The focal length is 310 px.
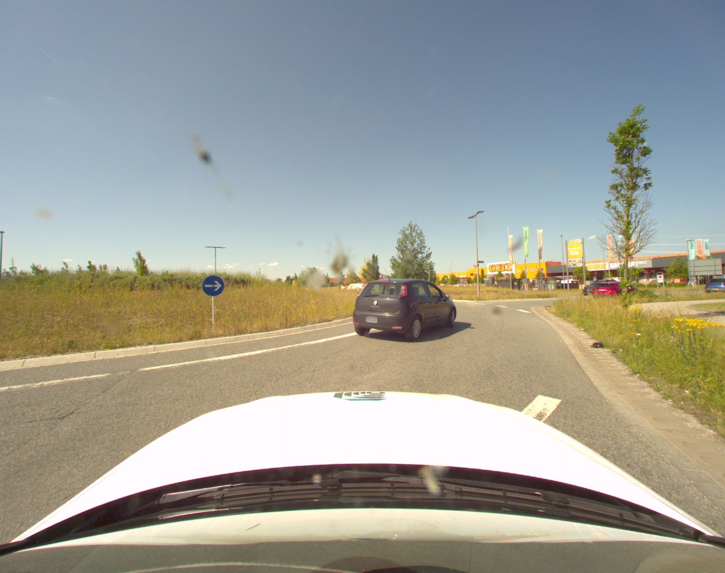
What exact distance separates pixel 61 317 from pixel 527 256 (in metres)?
49.6

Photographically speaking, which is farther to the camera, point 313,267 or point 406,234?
point 313,267

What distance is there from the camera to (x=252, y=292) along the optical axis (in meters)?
14.5

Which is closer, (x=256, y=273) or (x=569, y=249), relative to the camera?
(x=256, y=273)

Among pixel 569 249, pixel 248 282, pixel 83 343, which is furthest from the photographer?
pixel 569 249

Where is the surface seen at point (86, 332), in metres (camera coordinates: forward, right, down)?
(8.15, -7.25, 1.19)

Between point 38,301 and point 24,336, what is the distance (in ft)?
16.4

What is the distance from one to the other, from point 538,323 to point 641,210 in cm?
426

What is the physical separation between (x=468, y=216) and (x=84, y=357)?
26319 millimetres

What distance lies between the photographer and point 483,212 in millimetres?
25013

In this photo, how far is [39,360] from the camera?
576 cm

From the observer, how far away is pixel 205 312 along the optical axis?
997cm

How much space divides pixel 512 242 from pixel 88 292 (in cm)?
4569

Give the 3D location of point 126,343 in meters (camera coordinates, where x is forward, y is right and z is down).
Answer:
(6.99, -5.30, 1.24)

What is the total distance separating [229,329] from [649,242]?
12.3 m

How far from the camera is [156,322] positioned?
30.2ft

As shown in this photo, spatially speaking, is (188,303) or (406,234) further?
(406,234)

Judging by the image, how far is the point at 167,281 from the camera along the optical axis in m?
13.3

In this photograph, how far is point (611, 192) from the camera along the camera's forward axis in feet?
32.4

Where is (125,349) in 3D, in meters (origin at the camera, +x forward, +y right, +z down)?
(6.46, -4.91, 1.28)

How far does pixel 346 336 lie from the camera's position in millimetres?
8076

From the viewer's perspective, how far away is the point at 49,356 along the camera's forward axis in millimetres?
6067

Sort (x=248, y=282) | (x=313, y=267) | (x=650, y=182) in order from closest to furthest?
1. (x=650, y=182)
2. (x=248, y=282)
3. (x=313, y=267)
